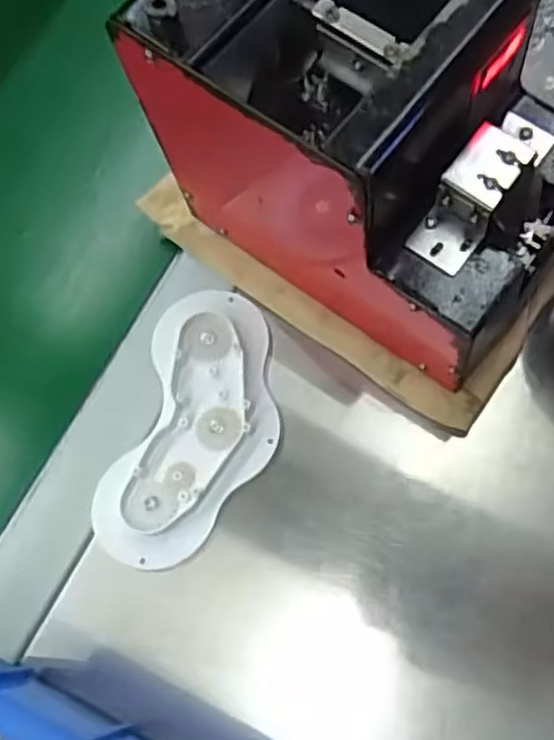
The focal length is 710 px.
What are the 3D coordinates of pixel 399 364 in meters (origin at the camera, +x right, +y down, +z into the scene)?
(0.067, -0.003, 0.373)

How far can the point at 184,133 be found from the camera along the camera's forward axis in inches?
13.84

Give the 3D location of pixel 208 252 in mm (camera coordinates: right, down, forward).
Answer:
(-35, -66, 419)

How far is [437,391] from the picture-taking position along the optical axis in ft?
1.198

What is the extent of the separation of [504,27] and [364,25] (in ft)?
0.186

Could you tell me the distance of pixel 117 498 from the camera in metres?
0.374

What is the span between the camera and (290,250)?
1.339 ft

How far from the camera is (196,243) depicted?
42.2cm

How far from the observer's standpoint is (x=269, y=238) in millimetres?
408

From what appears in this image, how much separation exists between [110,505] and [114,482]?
0.012 metres

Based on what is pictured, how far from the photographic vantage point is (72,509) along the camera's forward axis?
38.6cm

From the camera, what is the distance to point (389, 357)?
37.5 centimetres

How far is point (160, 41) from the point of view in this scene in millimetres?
284

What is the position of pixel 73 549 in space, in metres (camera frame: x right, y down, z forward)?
(-0.100, 0.092, 0.381)
